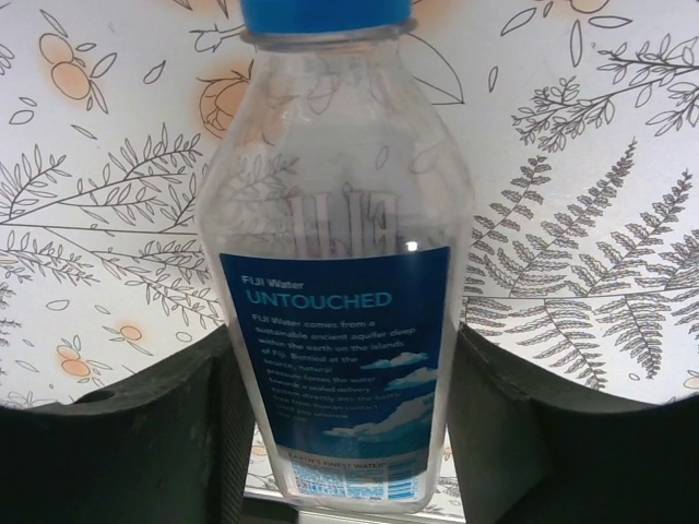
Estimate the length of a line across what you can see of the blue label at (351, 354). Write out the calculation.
Real span: about 3.9 cm
Endpoints: (250, 358), (439, 352)
Span in pixels = sqrt((439 - 250)^2 + (358 - 352)^2) = 189 px
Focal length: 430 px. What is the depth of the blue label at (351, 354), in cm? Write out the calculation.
Distance from the camera = focal length * real span / span in pixels = 430 * 3.9 / 189 = 8.9 cm
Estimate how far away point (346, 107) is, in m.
0.073
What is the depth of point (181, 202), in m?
0.135
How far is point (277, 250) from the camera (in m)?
0.073
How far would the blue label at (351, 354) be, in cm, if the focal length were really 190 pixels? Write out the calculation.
Distance from the camera = focal length * real span / span in pixels = 190 * 3.9 / 189 = 3.9 cm
